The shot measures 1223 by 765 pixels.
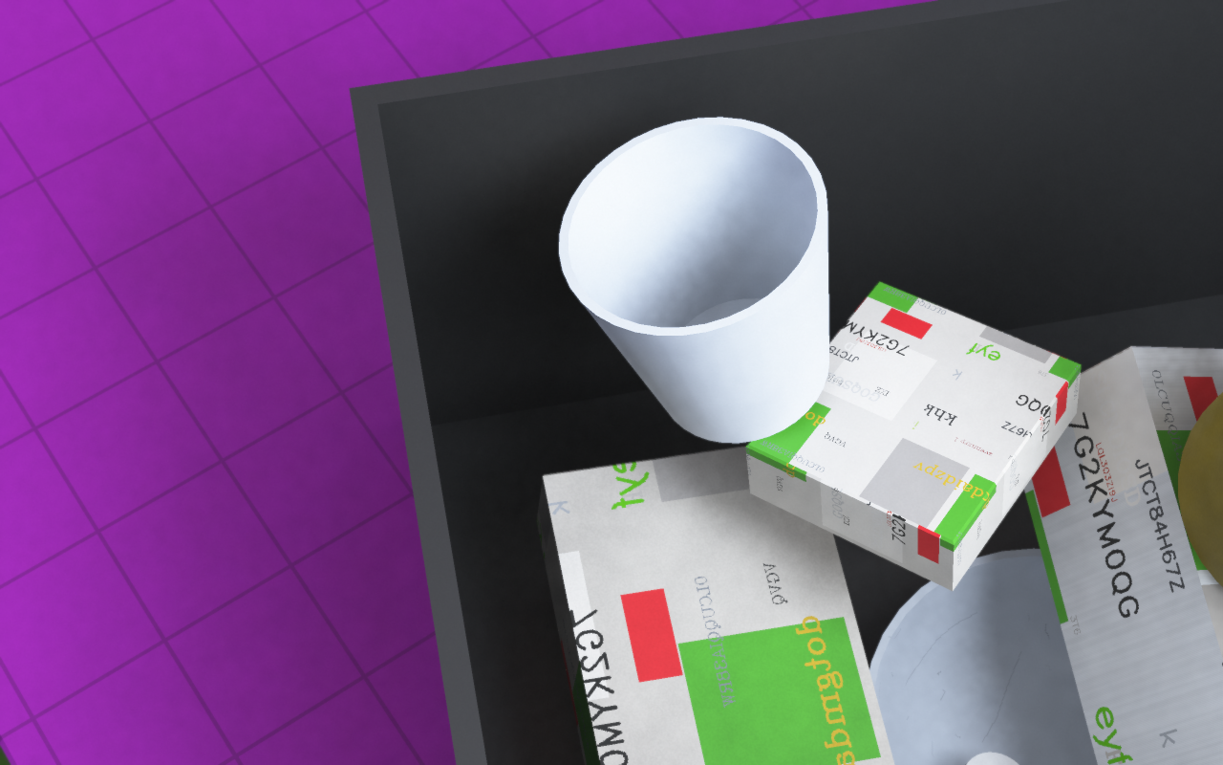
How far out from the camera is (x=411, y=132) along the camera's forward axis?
2.142 ft

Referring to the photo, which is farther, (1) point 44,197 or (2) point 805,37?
(1) point 44,197

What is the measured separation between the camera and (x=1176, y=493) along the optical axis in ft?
2.118

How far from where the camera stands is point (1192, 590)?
0.638 meters

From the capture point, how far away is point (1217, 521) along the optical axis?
61.0 centimetres

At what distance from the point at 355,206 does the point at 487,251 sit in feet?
0.584

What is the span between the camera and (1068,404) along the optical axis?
669 millimetres

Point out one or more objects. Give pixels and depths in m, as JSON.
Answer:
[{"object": "cup", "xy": [704, 261], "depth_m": 0.672}]

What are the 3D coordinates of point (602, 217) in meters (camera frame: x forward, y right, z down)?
(0.637, -0.003, -0.053)

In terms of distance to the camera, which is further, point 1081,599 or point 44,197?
point 44,197

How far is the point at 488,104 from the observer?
64.8 cm

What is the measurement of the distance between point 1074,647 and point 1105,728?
0.096 ft

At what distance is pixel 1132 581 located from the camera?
2.164 ft

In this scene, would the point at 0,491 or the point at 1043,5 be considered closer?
the point at 1043,5

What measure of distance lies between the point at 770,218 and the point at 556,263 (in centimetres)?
11.4

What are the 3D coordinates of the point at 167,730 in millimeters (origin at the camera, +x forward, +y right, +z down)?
(764, -170, 133)

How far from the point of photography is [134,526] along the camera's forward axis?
806 millimetres
